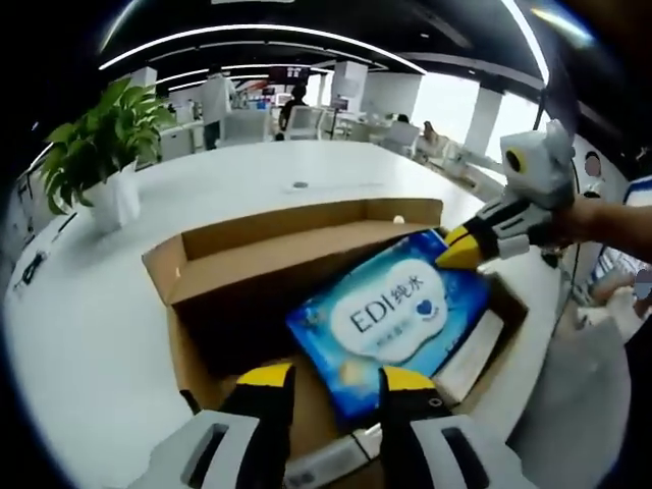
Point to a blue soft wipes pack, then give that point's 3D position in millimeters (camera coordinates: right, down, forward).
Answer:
[392,316], at (45, 39, 169)

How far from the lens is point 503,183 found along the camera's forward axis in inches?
62.35

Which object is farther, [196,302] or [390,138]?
[390,138]

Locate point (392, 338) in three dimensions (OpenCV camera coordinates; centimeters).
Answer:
(4.3, 5.5, 16.0)

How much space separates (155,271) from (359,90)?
388.6cm

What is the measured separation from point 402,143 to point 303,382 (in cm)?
313.2

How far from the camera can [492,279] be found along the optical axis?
0.196 metres

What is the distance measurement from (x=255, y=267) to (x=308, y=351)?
78 mm

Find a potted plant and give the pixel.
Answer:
(97, 153)

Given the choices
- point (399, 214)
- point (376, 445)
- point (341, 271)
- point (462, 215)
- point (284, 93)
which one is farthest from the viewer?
point (284, 93)

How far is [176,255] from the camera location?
0.608 feet

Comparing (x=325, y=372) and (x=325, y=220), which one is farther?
(x=325, y=220)

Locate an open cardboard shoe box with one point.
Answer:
(255, 250)

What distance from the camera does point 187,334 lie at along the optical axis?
0.123 metres

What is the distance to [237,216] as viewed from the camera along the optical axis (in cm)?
36.0

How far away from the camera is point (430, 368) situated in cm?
14.7

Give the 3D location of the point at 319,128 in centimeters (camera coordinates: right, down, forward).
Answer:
(-22.1, -171.7, 224.2)

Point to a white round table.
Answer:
(92, 316)

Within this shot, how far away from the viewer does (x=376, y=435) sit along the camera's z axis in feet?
0.411

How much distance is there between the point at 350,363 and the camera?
0.493 feet

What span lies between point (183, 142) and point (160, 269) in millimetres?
3001
